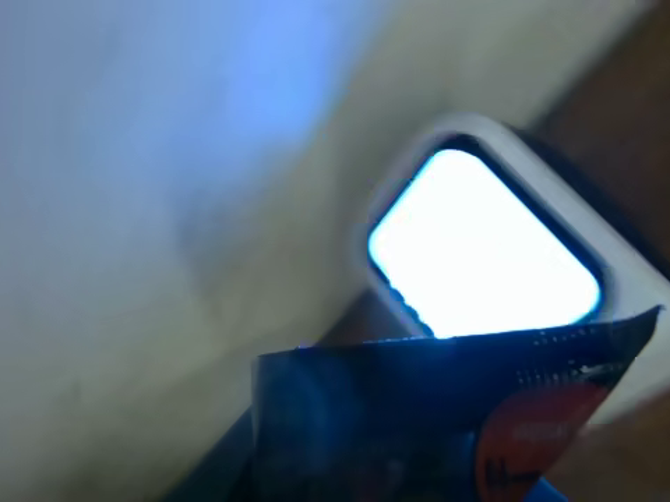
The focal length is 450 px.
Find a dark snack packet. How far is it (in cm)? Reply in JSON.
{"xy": [427, 419], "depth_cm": 5.9}
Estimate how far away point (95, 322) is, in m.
0.253
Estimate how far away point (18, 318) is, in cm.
22.5
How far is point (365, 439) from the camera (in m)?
0.061
